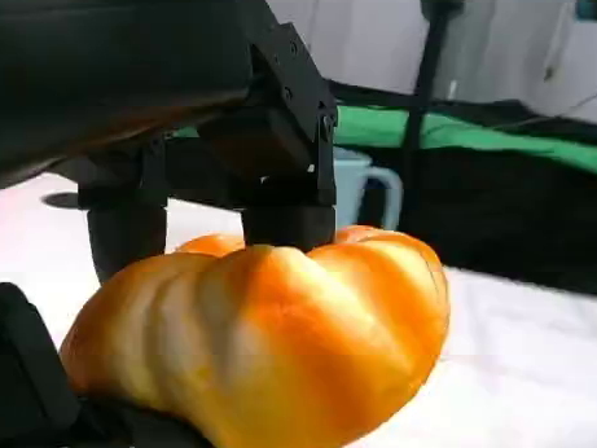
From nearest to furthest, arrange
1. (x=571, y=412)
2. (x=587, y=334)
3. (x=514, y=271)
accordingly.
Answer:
(x=571, y=412), (x=587, y=334), (x=514, y=271)

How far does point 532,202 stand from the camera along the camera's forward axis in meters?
0.64

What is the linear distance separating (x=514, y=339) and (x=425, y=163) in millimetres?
357

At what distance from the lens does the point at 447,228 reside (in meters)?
0.66

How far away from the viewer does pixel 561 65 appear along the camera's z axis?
150.2 centimetres

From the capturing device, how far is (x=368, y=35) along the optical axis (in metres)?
1.75

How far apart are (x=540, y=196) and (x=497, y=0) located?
111.0 centimetres

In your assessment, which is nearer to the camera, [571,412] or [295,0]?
[571,412]

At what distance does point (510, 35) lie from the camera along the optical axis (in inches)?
60.72

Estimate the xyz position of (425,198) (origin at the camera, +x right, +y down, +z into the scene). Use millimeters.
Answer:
(164, -33, 678)

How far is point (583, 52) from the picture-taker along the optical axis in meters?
1.47

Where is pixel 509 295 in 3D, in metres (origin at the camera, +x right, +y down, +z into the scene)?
(0.180, 0.062, 0.448)

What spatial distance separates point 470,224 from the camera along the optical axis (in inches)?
25.77

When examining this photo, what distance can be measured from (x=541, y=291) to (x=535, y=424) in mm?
232

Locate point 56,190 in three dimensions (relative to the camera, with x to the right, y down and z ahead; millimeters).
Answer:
(-258, -35, 525)

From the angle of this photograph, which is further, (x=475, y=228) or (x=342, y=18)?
(x=342, y=18)

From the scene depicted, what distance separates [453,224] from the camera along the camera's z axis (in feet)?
2.17

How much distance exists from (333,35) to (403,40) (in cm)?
23.6

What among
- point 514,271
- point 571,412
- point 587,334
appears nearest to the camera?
point 571,412

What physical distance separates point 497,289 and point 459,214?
0.21m

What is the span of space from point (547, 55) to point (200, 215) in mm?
1358

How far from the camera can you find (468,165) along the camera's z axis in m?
0.66
